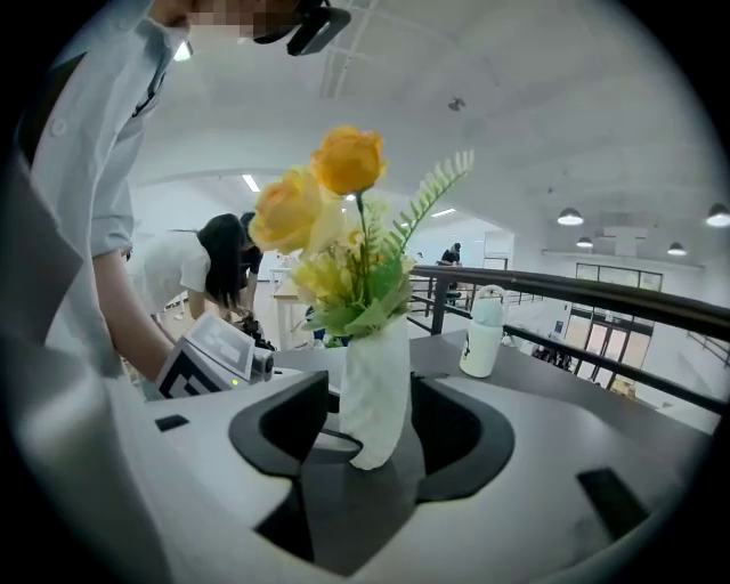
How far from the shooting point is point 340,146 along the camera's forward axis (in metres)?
0.060

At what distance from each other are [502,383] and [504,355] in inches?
6.80

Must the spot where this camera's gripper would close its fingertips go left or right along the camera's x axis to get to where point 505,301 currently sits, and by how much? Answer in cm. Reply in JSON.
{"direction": "right", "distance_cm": 32.0}

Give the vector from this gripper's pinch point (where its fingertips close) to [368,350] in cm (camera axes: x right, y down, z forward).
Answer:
(0.8, -0.2, 2.7)

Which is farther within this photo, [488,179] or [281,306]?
[488,179]

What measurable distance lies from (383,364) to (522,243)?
572.7 centimetres

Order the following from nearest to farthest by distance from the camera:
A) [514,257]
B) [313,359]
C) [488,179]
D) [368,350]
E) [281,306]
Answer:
1. [368,350]
2. [313,359]
3. [281,306]
4. [488,179]
5. [514,257]

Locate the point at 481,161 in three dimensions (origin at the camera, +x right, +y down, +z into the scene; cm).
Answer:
(210.9, -232.8, 241.1)

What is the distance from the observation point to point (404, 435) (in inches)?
8.32

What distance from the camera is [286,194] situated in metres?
0.063

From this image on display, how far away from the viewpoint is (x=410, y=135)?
2.033 m

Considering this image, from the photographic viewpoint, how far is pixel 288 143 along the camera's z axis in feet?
5.454

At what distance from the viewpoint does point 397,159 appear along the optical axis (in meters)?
2.156

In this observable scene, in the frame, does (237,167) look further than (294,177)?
Yes

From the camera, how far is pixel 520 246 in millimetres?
3747

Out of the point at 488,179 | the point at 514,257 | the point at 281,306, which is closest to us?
the point at 281,306

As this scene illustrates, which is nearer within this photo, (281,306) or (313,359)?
(313,359)

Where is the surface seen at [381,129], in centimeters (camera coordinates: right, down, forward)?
(19.5, -222.8, 192.2)

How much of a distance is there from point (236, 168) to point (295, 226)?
2620mm

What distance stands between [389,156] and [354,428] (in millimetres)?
2838

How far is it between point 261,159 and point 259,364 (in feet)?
8.252

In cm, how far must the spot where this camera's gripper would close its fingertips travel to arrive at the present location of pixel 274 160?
252.2

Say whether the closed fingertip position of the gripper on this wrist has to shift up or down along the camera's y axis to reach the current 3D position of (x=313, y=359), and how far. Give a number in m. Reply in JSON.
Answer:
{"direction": "down", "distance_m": 0.135}

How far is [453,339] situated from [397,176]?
2.487 meters

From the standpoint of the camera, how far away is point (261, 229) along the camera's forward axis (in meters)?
0.067

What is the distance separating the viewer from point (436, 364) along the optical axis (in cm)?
41.8

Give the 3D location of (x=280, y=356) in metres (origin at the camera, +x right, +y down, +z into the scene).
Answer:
(-0.234, 0.185, 0.413)
